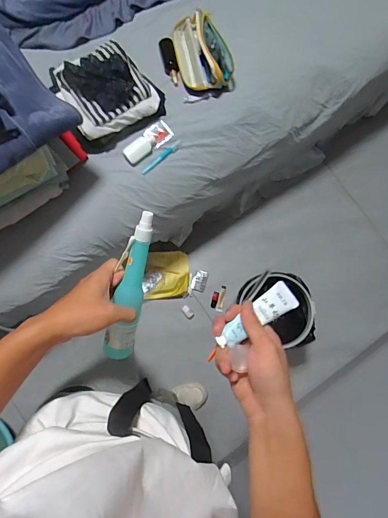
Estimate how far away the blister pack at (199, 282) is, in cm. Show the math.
Endpoints: (202, 270), (196, 291)
Actual size ~ 8.9 cm
Size in the image = sqrt((202 - 196)**2 + (291 - 270)**2) = 22 px
Focal length ~ 350 px
Depth = focal length * actual size / size in the image = 350 * 8.9 / 22 = 141.6 cm
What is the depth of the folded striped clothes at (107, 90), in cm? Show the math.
Endpoints: (78, 130), (162, 92)
Actual size ~ 24.5 cm
Size in the image = sqrt((162 - 78)**2 + (130 - 92)**2) = 92 px
Depth = focal length * actual size / size in the image = 350 * 24.5 / 92 = 93.2 cm
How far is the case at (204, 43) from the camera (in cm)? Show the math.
Endpoints: (197, 9), (214, 89)
Actual size ~ 23.2 cm
Size in the image = sqrt((214 - 197)**2 + (89 - 9)**2) = 82 px
Depth = focal length * actual size / size in the image = 350 * 23.2 / 82 = 99.0 cm
